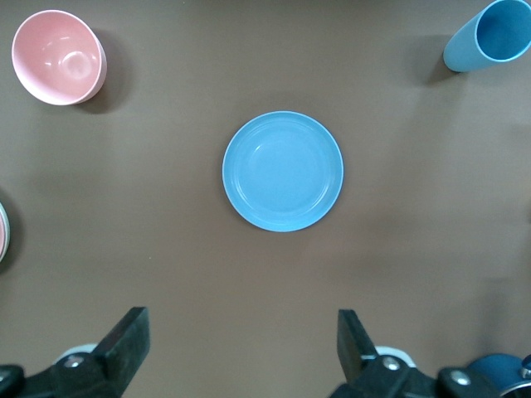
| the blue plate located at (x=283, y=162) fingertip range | 0.400m |
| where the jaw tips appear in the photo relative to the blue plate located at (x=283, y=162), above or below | below |
